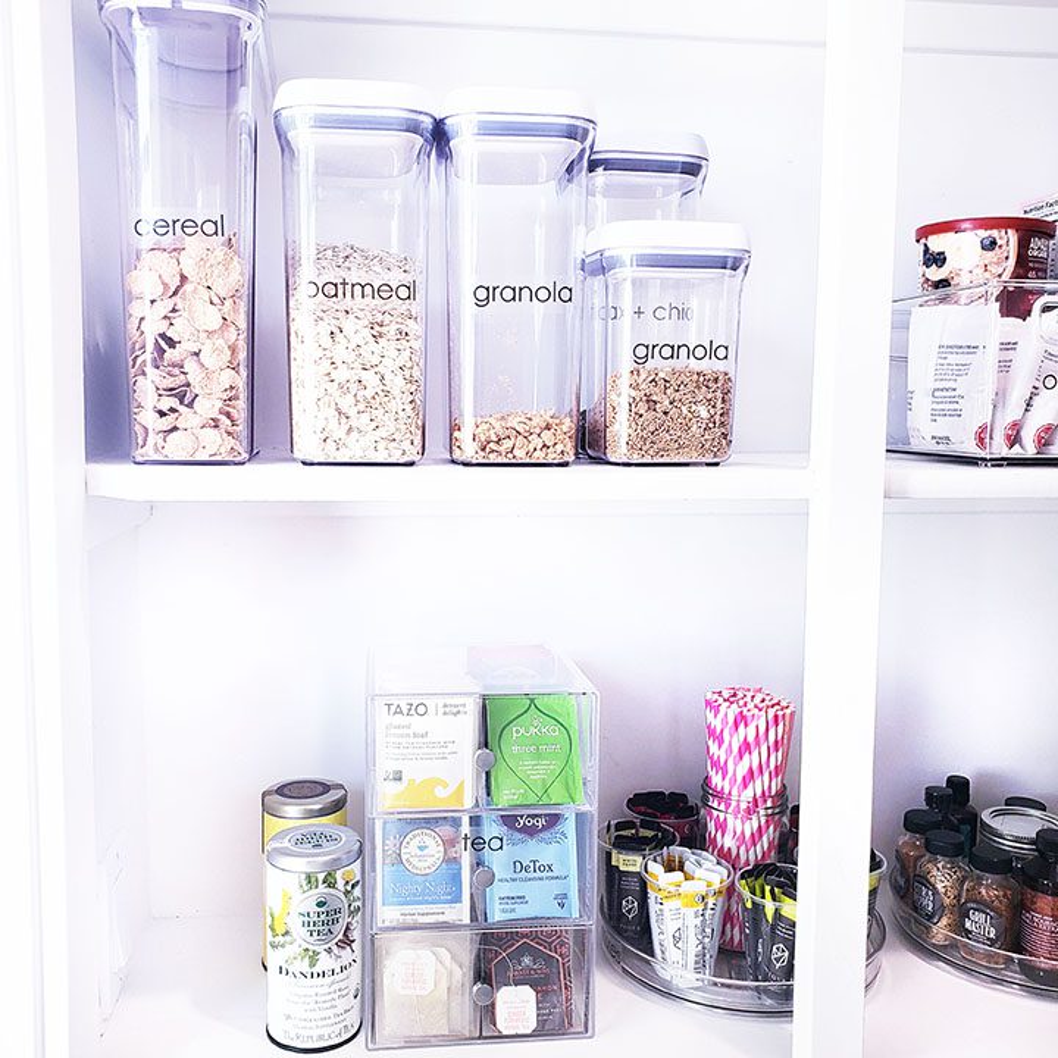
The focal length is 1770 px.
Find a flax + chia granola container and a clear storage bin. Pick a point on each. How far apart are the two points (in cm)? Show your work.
Flax + chia granola container: pixel (661, 338), depth ~ 117.4 cm
Clear storage bin: pixel (475, 850), depth ~ 120.4 cm
Offset across the image ~ 36.7 cm
Depth offset = 120.4 - 117.4 = 3.0 cm
Straight-line distance = sqrt(offset across the image**2 + depth offset**2) = sqrt(36.7**2 + 3.0**2) = 36.8 cm
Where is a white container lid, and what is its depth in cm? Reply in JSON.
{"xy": [669, 237], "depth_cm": 115.7}
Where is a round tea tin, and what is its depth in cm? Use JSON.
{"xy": [315, 936], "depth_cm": 117.2}
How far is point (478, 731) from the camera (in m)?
1.204
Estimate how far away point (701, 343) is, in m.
1.176
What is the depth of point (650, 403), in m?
1.162
